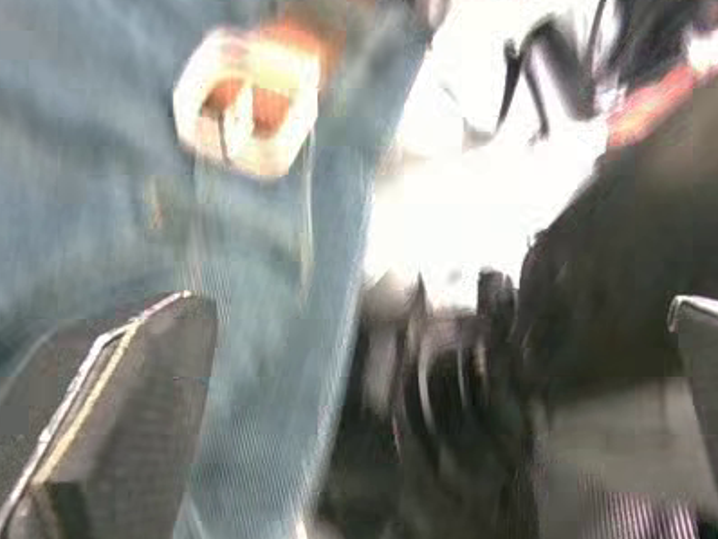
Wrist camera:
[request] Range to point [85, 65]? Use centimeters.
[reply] around 27.8 cm
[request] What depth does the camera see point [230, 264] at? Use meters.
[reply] around 0.295 m
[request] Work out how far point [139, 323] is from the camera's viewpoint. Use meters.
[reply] around 0.082 m
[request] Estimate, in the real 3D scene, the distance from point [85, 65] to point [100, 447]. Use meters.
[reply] around 0.245 m
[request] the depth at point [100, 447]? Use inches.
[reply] around 2.6 in
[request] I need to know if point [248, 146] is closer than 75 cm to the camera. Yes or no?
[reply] yes
